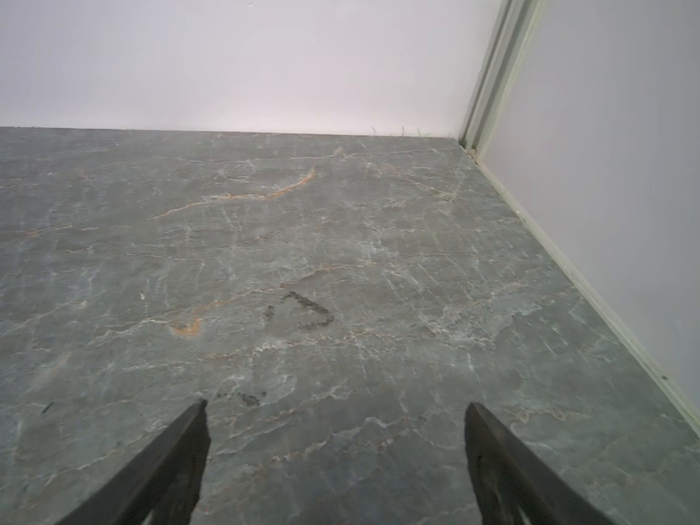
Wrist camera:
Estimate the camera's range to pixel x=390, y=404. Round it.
Close to 18 cm.
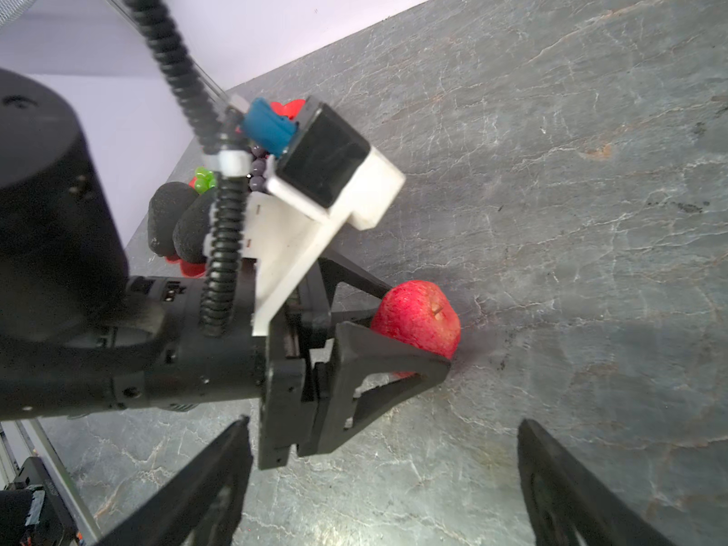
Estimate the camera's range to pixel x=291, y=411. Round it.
Close to 13 cm.
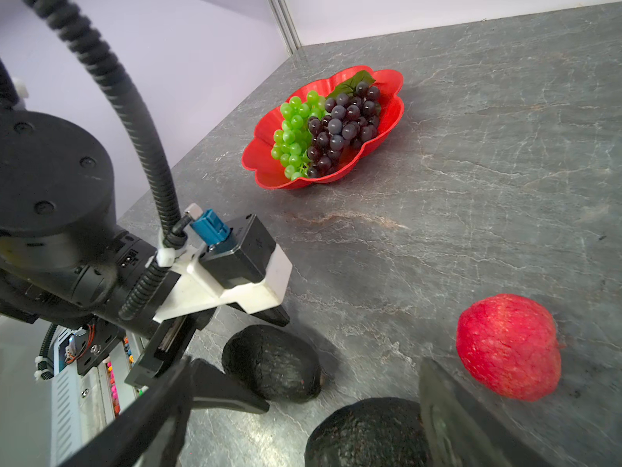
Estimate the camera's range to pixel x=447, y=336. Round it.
Close to 21 cm.
